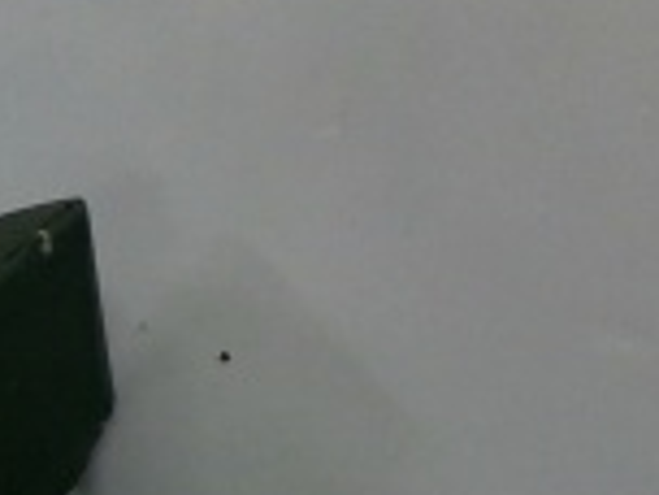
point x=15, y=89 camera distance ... 4.7 inches
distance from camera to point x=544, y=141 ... 4.2 inches
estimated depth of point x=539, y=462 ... 3.7 inches
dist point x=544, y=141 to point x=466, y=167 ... 0.4 inches
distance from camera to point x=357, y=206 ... 4.2 inches
